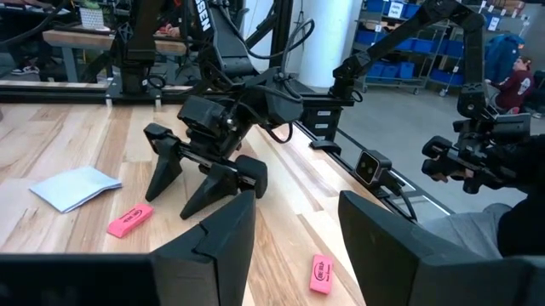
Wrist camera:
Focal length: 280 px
which direction should the robot hand go, and how much, to face the pink eraser near [140, 212] straight on
Tell me briefly.
Answer:
The move is 16.6 cm left and 11.5 cm down.
